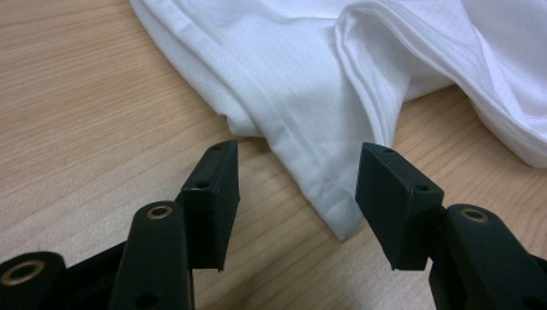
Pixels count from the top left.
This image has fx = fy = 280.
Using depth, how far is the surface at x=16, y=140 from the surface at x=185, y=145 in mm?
65 millimeters
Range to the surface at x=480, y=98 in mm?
116 millimeters
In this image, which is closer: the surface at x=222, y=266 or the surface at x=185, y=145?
The surface at x=222, y=266
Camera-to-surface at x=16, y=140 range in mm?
109 millimeters
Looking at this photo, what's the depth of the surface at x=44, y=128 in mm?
112 millimeters
